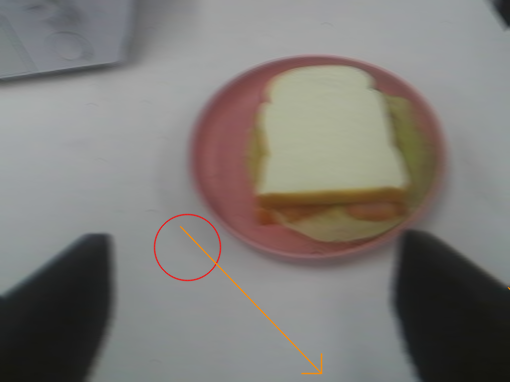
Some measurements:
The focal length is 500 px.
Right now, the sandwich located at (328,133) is 28.2 centimeters from the gripper tips.
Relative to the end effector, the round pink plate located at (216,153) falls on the left.
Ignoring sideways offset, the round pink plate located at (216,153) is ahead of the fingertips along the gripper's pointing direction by 31.1 centimeters.
